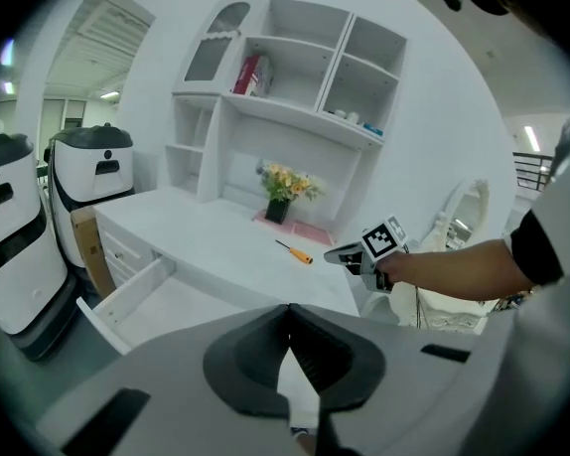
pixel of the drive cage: Not in the image
pixel column 167, row 325 camera distance: 27.8 cm
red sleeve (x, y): Not in frame
the screwdriver distance from lens: 54.6 cm
